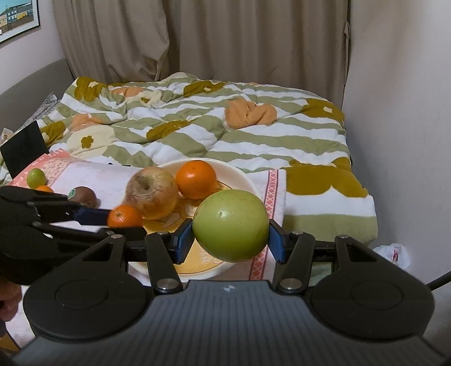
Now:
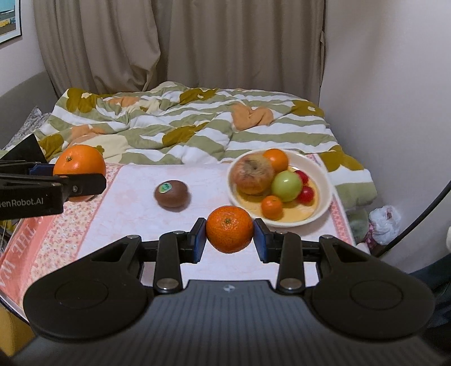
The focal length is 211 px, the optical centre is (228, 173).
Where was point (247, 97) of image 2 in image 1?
[256, 92]
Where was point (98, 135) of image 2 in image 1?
[94, 125]
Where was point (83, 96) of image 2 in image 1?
[90, 85]
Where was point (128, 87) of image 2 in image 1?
[140, 77]
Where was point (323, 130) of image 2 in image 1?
[333, 136]
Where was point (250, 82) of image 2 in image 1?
[268, 77]
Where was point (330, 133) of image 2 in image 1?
[342, 141]
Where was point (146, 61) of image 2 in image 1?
[155, 51]
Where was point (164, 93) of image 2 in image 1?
[170, 84]
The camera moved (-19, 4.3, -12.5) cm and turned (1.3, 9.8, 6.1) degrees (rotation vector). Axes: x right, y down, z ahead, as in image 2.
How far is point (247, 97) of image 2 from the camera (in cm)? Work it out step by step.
Same point in image 1: (256, 92)
Lens distortion: too large to triangulate
Estimated depth ≈ 120.9 cm
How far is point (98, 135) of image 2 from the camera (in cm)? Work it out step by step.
Same point in image 1: (94, 125)
Lens distortion: too large to triangulate
Estimated depth ≈ 86.0 cm
